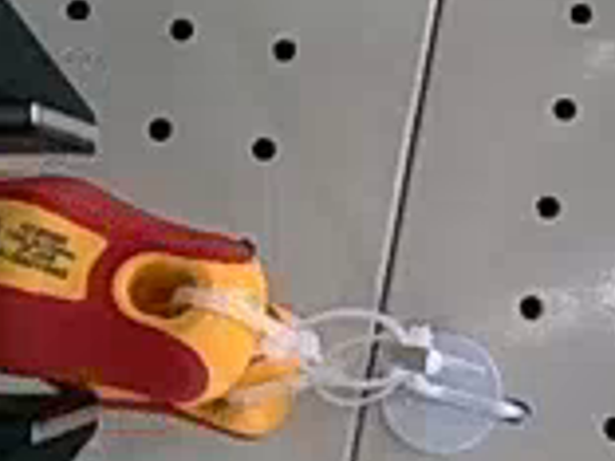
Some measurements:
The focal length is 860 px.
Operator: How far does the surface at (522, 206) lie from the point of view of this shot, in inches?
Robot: It's about 9.4 in away.
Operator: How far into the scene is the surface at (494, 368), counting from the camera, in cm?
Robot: It's roughly 23.2 cm from the lens.
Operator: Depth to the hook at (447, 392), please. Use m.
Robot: Its depth is about 0.232 m.
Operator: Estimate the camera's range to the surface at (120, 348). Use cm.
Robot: About 13.3 cm.
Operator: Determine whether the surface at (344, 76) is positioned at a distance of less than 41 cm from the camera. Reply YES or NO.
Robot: YES
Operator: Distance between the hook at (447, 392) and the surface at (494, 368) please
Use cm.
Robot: Best guess: 1.5 cm.
